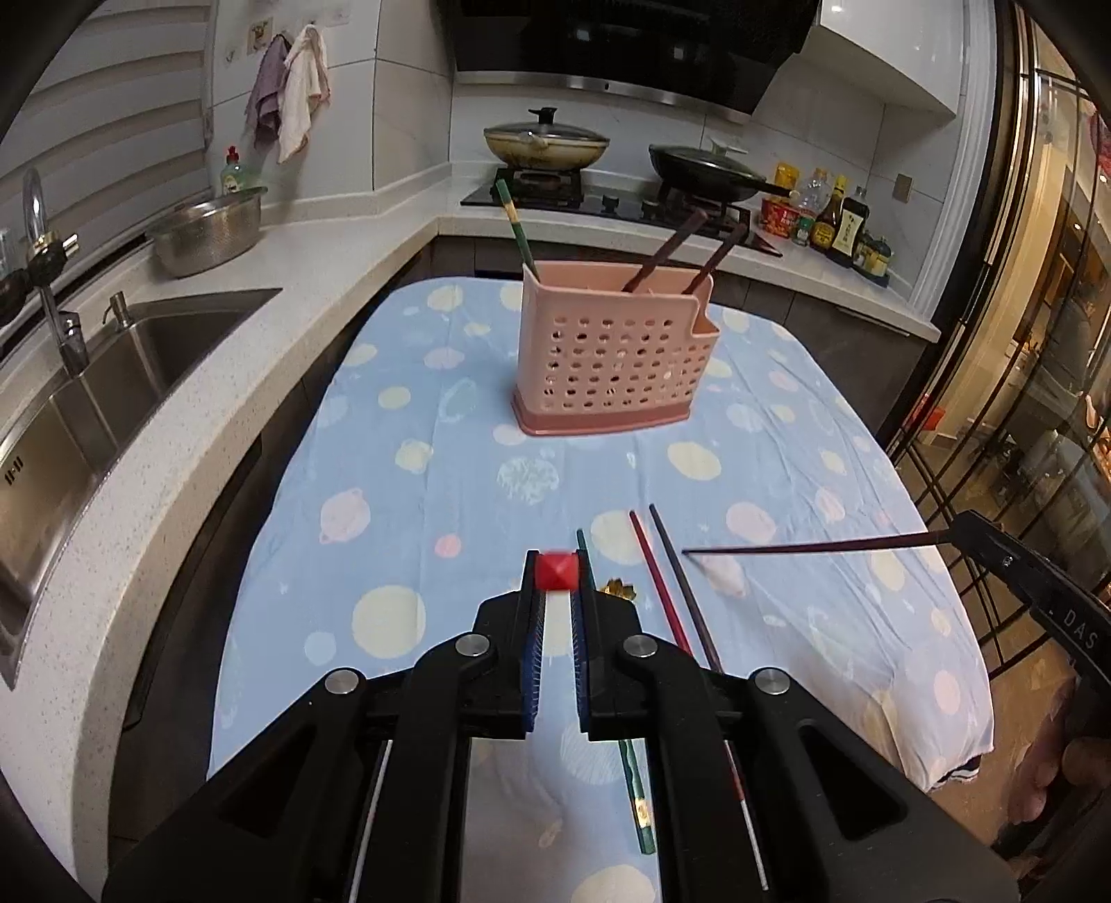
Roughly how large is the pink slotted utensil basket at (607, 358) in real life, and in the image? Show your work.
Actual size ≈ 15.9 cm
Edges: (613, 431), (620, 263)
Apparent size = √((620 − 613)² + (431 − 263)²) = 168 px
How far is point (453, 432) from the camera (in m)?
0.381
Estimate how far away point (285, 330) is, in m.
0.380
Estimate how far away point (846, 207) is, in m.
0.892
